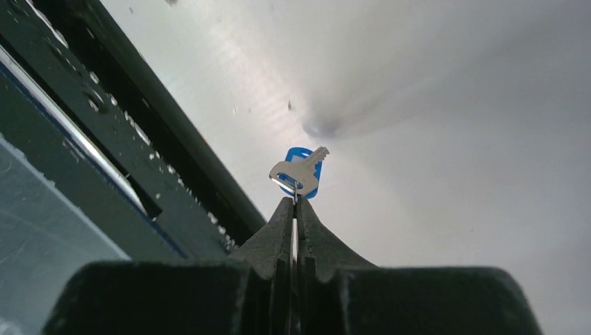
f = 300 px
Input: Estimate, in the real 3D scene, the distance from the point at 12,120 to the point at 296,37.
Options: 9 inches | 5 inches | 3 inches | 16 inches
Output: 9 inches
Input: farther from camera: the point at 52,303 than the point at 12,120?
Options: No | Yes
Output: Yes
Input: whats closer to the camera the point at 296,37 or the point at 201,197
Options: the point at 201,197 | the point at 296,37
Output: the point at 296,37
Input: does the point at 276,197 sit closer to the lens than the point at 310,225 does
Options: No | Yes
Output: No
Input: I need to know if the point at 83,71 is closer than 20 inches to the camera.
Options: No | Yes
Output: Yes
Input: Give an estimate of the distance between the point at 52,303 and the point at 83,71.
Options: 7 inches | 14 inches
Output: 14 inches
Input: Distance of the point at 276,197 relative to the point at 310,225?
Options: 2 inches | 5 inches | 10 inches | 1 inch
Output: 5 inches
